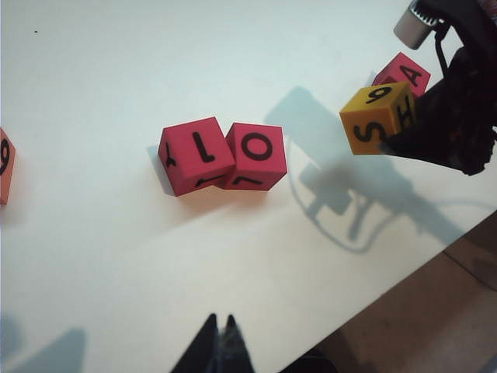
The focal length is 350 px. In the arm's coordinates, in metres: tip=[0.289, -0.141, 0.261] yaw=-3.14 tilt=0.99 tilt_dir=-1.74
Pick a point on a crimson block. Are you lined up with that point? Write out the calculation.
Crimson block: pixel (401, 69)
Where the gripper would land if lowered vertically: (167, 350)
Gap right in the image ≈ 0.239 m
Gap up in the image ≈ 0.325 m
Image right, in the arm's axes = (cos(yaw), sin(yaw)) = (cos(-3.14), sin(-3.14)) = (-1.000, -0.002)
Image up, in the arm's axes = (-sin(yaw), cos(yaw)) = (0.002, -1.000)
Move = gap right × image right + gap up × image up = 0.239 × (-1.000, -0.002) + 0.325 × (0.002, -1.000) = (-0.238, -0.325) m
New position = tip + move = (0.289, -0.141) + (-0.238, -0.325) = (0.051, -0.466) m
Distance to move = √((-0.238)² + (-0.325)²) = 0.403 m
Lined up (within 0.02 m)? 0.403 ≥ 0.02, so no
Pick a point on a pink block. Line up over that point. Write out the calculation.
Pink block: pixel (196, 155)
Where the gripper would land if lowered vertically: (167, 350)
Gap right in the image ≈ 0.000 m
Gap up in the image ≈ 0.150 m
Image right, in the arm's axes = (cos(yaw), sin(yaw)) = (cos(-3.14), sin(-3.14)) = (-1.000, -0.002)
Image up, in the arm's axes = (-sin(yaw), cos(yaw)) = (0.002, -1.000)
Move = gap right × image right + gap up × image up = 0.000 × (-1.000, -0.002) + 0.150 × (0.002, -1.000) = (0.000, -0.150) m
New position = tip + move = (0.289, -0.141) + (0.000, -0.150) = (0.289, -0.291) m
Distance to move = √(0.000² + (-0.150)²) = 0.150 m
Already lined up (within 0.02 m)? 0.150 ≥ 0.02, so no
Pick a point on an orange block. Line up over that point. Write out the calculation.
Orange block: pixel (380, 110)
Where the gripper would land if lowered vertically: (167, 350)
Gap right in the image ≈ 0.150 m
Gap up in the image ≈ 0.193 m
Image right, in the arm's axes = (cos(yaw), sin(yaw)) = (cos(-3.14), sin(-3.14)) = (-1.000, -0.002)
Image up, in the arm's axes = (-sin(yaw), cos(yaw)) = (0.002, -1.000)
Move = gap right × image right + gap up × image up = 0.150 × (-1.000, -0.002) + 0.193 × (0.002, -1.000) = (-0.150, -0.193) m
New position = tip + move = (0.289, -0.141) + (-0.150, -0.193) = (0.139, -0.334) m
Distance to move = √((-0.150)² + (-0.193)²) = 0.244 m
Already lined up (within 0.02 m)? 0.244 ≥ 0.02, so no
